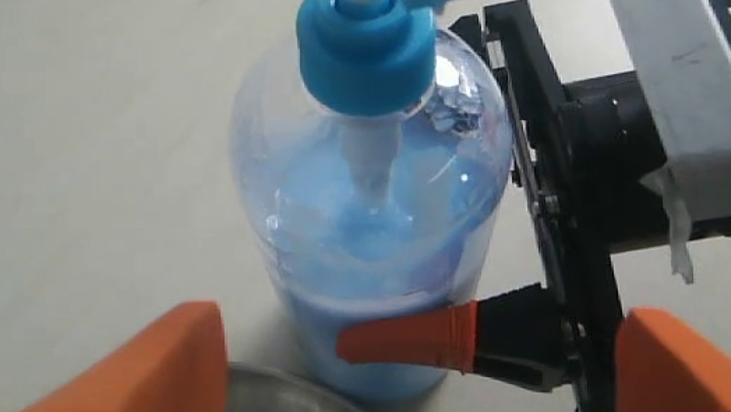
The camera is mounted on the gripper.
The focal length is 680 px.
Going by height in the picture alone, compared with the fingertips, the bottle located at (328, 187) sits higher.
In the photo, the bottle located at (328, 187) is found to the left of the gripper.
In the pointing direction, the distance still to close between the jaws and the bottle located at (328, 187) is 50 mm.
